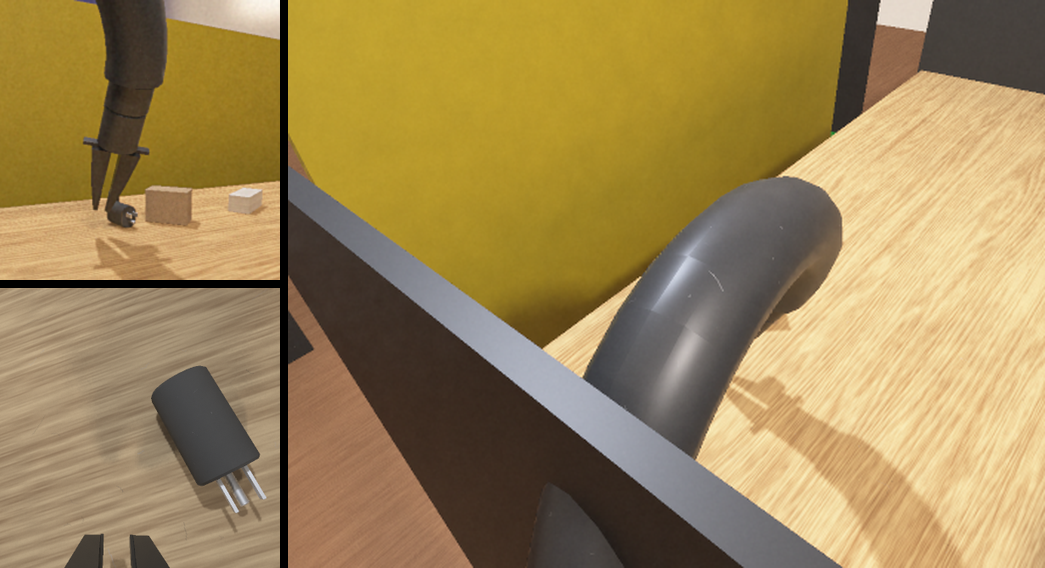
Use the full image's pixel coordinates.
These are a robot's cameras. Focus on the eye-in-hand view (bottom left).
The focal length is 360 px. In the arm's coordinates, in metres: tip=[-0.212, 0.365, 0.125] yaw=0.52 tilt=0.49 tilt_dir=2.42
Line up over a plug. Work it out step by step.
Plug: at (206, 432)
Going straight down, the gripper lands at: (128, 528)
Gap right in the image ≈ 0.037 m
Gap up in the image ≈ 0.044 m
Image right, in the arm's axes = (cos(yaw), sin(yaw)) = (cos(0.52), sin(0.52)) = (0.868, 0.497)
Image up, in the arm's axes = (-sin(yaw), cos(yaw)) = (-0.497, 0.868)
Move = gap right * image right + gap up * image up = 0.037 * (0.868, 0.497) + 0.044 * (-0.497, 0.868) = (0.010, 0.057) m
Target = tip + move = (-0.212, 0.365) + (0.010, 0.057) = (-0.202, 0.422) m
Distance to move = sqrt(0.010^2 + 0.057^2) = 0.058 m
Lined up already (within 0.02 m)? 0.058 >= 0.02, so no
